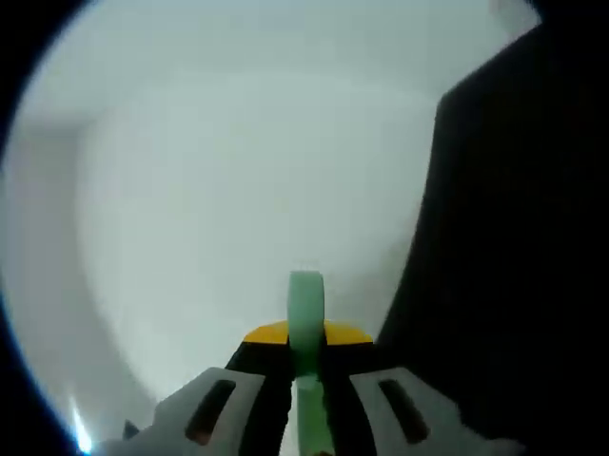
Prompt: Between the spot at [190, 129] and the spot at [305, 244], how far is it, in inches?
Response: approx. 15.3 inches

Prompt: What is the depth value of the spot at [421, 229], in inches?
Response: approx. 13.6 inches

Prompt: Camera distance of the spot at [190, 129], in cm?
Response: approx. 38.2 centimeters

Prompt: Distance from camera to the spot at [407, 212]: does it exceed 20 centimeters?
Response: yes

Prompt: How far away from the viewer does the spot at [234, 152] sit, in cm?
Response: approx. 38.5 centimeters

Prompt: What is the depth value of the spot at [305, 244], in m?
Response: approx. 0.412 meters

